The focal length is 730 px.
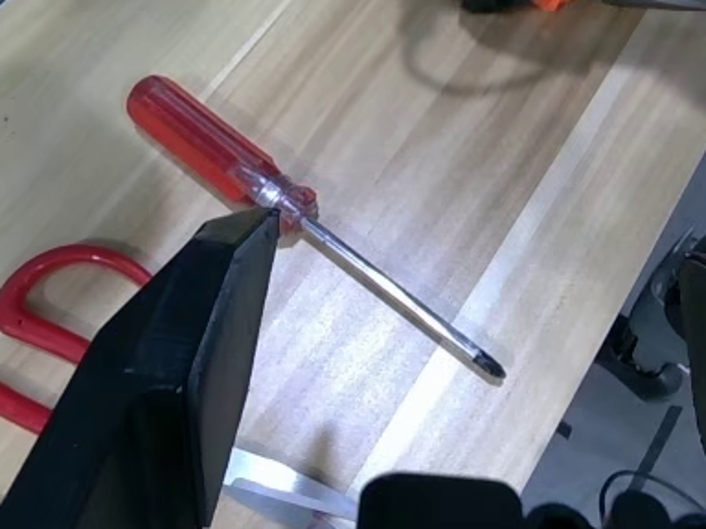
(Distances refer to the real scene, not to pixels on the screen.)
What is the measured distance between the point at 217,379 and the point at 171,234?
217mm

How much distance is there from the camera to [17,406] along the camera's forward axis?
277 millimetres

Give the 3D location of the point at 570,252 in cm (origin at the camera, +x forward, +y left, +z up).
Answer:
(28.0, -8.6, 0.5)

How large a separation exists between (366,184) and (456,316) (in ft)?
0.217

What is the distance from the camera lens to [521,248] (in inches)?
11.12

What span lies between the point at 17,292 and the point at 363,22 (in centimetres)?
17.8

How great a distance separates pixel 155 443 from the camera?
8.4 cm

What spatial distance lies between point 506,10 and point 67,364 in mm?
232

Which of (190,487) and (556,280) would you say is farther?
(556,280)

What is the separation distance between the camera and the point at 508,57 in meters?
0.307

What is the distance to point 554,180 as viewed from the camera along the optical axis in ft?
0.948

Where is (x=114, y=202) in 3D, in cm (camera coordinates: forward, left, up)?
(30.8, 9.7, 2.6)

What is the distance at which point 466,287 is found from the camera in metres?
0.280

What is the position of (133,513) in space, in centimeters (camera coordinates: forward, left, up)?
(8.2, 2.3, -2.7)

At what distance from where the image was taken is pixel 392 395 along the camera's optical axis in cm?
27.1

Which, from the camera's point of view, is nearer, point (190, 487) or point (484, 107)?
point (190, 487)

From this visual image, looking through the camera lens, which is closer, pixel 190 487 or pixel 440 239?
pixel 190 487

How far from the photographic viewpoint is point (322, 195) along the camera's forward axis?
0.980 feet

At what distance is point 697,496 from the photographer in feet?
2.577

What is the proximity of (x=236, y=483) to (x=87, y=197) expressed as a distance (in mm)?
133
